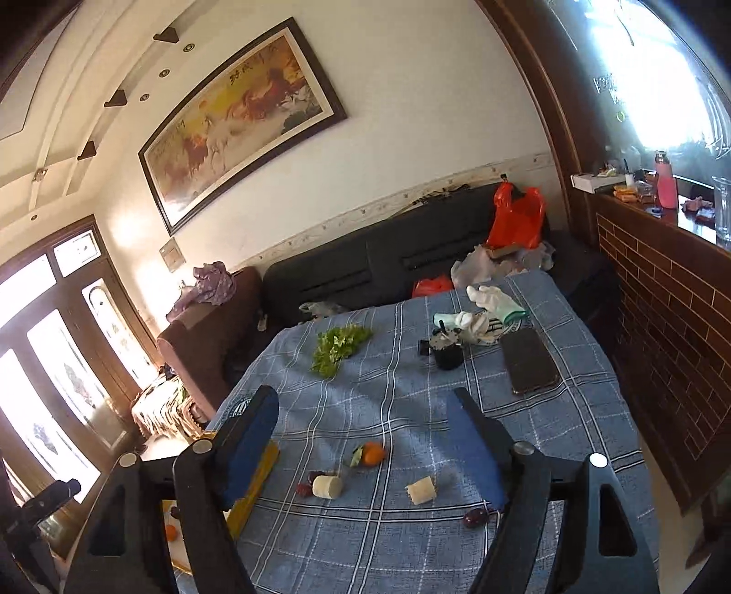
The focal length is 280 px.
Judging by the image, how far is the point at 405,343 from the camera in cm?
64.0

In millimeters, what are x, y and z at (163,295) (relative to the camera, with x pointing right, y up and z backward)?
(-2214, 221, -2574)

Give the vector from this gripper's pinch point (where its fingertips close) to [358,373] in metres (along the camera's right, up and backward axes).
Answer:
(-0.008, -0.092, -0.478)

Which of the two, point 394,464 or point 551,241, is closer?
point 394,464

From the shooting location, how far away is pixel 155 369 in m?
2.820

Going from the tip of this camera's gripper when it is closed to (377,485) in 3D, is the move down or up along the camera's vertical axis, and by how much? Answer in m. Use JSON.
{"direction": "down", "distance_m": 0.209}

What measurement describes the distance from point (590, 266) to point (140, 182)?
355.3 centimetres

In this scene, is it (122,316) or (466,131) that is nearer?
(466,131)

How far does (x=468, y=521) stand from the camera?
0.784 feet

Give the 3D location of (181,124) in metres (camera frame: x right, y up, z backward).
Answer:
(-1.501, 1.595, -1.567)

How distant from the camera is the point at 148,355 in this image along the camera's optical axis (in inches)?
109.28

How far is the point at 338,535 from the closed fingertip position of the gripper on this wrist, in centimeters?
31.3

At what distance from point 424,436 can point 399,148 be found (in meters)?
1.645

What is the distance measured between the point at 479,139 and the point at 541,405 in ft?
5.344

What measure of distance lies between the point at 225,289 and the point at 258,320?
393mm

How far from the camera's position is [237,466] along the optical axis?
0.072 meters

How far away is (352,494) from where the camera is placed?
35.2 cm

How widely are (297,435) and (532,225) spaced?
1.153m

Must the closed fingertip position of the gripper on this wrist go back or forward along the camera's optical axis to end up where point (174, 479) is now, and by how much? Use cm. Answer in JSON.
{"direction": "back", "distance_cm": 7.3}

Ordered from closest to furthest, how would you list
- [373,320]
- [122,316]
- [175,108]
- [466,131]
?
[373,320]
[466,131]
[175,108]
[122,316]

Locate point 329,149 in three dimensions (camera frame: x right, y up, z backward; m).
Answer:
(-0.205, 1.073, -1.575)

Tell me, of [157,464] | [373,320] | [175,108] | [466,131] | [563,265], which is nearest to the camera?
[157,464]

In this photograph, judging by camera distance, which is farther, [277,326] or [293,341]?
[277,326]

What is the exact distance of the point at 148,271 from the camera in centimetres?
244.6

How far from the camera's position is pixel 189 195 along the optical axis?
1.894m

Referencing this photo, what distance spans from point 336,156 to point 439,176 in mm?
664

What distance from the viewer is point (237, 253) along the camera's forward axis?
2116 mm
